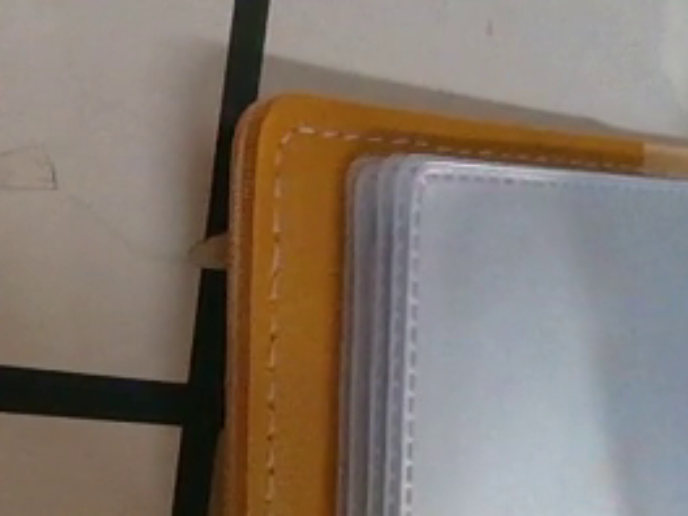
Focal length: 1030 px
Along the camera's viewing axis, the surface at x=100, y=371 is 9.0 centimetres out.
The surface at x=285, y=486 has a depth from the camera of 9.2 centimetres.
The surface at x=48, y=371 sits 8.7 centimetres from the camera.
distance from the surface at x=48, y=371 to the surface at x=209, y=415 is roughly 1.7 centimetres
The surface at x=285, y=486 lies at a distance from the surface at x=491, y=371 of about 2.3 centimetres.
The distance between the lens and the surface at x=152, y=181 is 9.3 centimetres.
